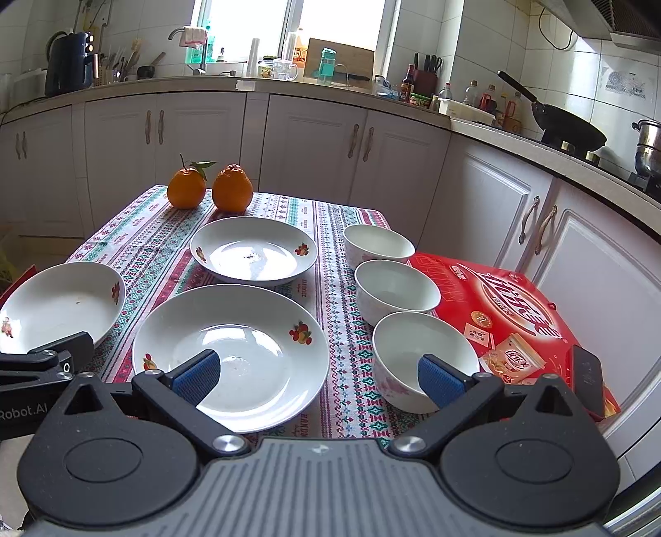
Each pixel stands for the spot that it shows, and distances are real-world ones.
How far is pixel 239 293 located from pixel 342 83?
1.39m

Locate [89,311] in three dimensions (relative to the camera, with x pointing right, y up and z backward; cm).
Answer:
(-27.4, -3.3, -28.9)

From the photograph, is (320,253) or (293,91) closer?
(320,253)

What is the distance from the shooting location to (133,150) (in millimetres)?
1017

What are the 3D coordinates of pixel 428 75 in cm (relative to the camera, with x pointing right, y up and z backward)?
(56.0, 108.7, -126.7)

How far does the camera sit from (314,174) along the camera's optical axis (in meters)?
1.18

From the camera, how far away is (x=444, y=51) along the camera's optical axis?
3.806ft

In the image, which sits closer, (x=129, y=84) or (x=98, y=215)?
(x=129, y=84)

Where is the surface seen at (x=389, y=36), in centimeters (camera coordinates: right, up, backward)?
(37.9, 136.5, -126.3)

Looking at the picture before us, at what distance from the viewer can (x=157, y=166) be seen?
1079 mm

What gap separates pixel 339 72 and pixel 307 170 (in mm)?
615

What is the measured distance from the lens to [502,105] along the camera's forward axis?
116.3cm

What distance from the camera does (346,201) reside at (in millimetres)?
1262

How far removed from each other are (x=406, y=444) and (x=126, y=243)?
50.5cm

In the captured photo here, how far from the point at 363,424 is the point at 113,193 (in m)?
1.39

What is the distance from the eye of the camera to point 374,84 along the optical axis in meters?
1.32

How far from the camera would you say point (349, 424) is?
9.86 inches

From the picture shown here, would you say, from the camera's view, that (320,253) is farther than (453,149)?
No

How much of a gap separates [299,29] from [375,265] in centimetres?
157.0

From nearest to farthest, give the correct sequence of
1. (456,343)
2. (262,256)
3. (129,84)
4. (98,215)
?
(456,343)
(262,256)
(129,84)
(98,215)

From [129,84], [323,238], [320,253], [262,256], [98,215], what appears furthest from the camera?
[98,215]

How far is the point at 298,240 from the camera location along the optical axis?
1.552 ft

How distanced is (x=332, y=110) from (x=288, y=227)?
79.3cm
